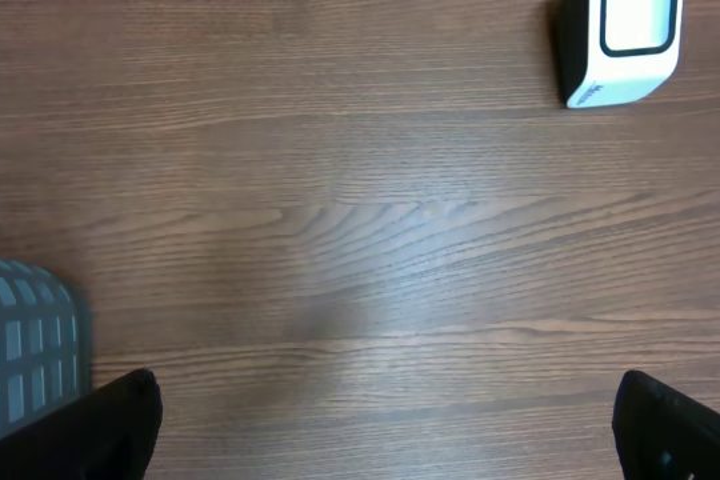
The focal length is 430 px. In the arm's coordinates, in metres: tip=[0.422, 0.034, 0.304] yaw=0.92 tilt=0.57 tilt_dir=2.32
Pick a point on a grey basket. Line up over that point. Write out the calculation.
Grey basket: at (22, 320)
Spot straight below the gripper: (342, 313)
Gap right in the image ≈ -0.214 m
Gap up in the image ≈ -0.002 m
Image right, in the arm's axes = (cos(yaw), sin(yaw)) = (cos(0.92), sin(0.92)) = (0.606, 0.796)
Image up, in the arm's axes = (-sin(yaw), cos(yaw)) = (-0.796, 0.606)
Move = gap right × image right + gap up × image up = -0.214 × (0.606, 0.796) + (-0.002) × (-0.796, 0.606) = (-0.128, -0.172) m
Goal = tip + move = (0.422, 0.034) + (-0.128, -0.172) = (0.294, -0.138) m
Length of the move = √((-0.128)² + (-0.172)²) = 0.214 m
Already lined up (within 0.02 m)? 0.214 ≥ 0.02, so no
